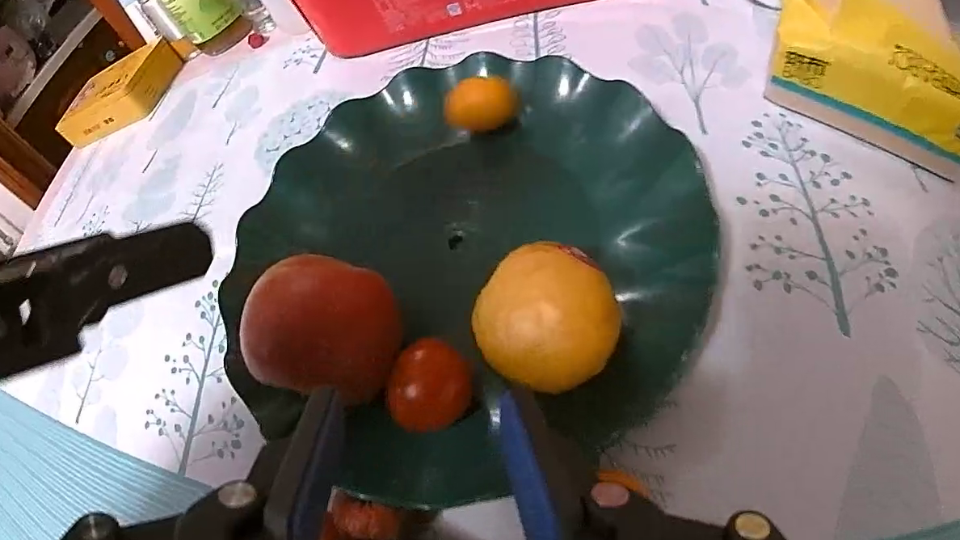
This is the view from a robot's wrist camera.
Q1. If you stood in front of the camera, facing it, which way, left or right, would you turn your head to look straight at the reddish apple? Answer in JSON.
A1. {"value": "right"}

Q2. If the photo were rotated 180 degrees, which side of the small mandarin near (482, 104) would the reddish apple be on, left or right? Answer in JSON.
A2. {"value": "right"}

